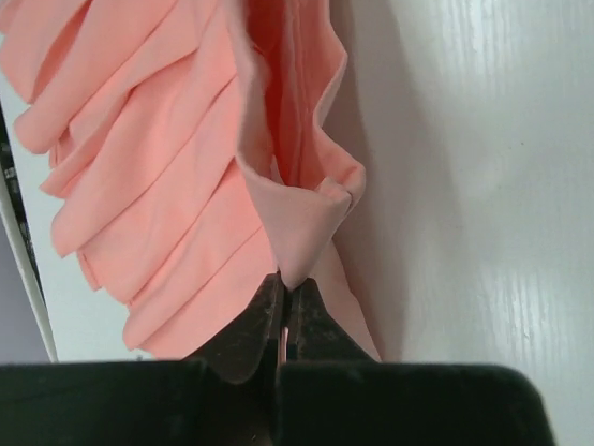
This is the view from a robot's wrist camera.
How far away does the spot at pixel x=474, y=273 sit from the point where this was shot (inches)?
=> 9 inches
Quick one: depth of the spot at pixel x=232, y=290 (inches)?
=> 13 inches
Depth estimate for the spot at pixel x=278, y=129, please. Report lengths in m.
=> 0.23 metres
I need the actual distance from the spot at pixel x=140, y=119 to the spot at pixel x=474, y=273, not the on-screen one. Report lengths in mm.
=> 282 millimetres
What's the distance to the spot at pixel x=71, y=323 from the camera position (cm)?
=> 48 centimetres
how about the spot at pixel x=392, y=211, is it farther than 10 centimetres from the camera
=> yes
